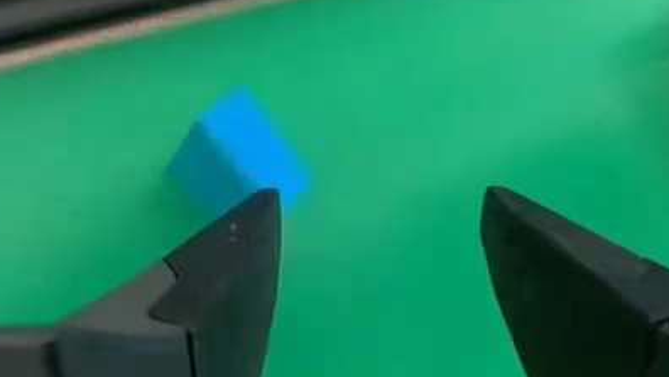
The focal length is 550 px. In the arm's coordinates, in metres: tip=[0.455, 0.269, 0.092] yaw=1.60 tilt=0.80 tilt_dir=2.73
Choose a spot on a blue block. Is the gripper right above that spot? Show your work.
Blue block: at (232, 161)
Spot straight below the gripper: (263, 262)
Gap right in the picture ≈ -0.022 m
Gap up in the picture ≈ 0.019 m
Picture right, in the arm's axes = (cos(yaw), sin(yaw)) = (cos(1.60), sin(1.60)) = (-0.029, 1.000)
Picture up, in the arm's axes = (-sin(yaw), cos(yaw)) = (-1.000, -0.029)
Move = gap right · picture right + gap up · picture up = -0.022 · (-0.029, 1.000) + 0.019 · (-1.000, -0.029) = (-0.018, -0.023) m
Target = tip + move = (0.455, 0.269) + (-0.018, -0.023) = (0.437, 0.246) m
Distance to move = √((-0.018)² + (-0.023)²) = 0.029 m
Lined up (within 0.02 m)? 0.029 ≥ 0.02, so no
